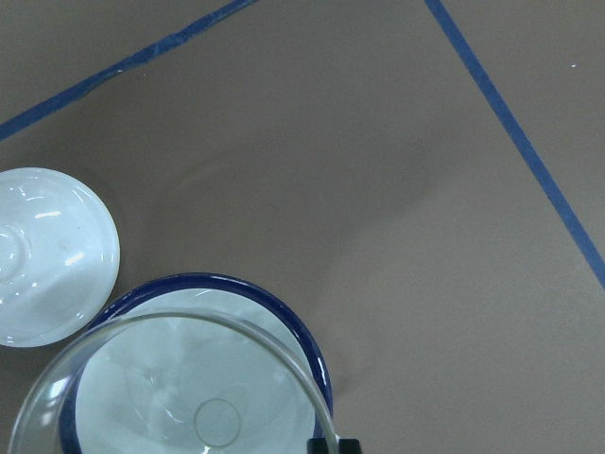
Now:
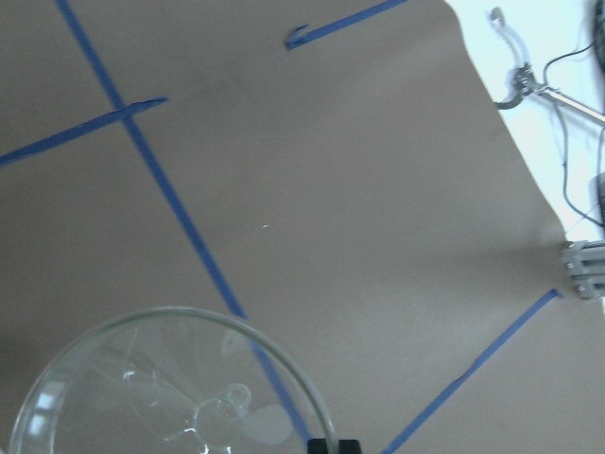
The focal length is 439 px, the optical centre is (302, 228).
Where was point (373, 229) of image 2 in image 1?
out of view
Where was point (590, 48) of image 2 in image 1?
out of view
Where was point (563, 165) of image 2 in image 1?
out of view
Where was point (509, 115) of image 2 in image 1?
out of view
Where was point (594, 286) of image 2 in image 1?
out of view
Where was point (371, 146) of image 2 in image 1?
out of view
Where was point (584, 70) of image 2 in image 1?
out of view
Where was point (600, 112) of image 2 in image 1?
out of view
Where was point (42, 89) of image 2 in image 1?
out of view
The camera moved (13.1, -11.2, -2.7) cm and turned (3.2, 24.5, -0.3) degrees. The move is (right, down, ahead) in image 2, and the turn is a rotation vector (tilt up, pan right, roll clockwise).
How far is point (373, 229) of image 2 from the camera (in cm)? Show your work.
Same point in image 1: out of view, so can't triangulate
Depth by eye: about 46.6 cm
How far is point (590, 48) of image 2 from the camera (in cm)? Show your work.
Same point in image 1: out of view, so can't triangulate
Depth by eye: about 76.9 cm
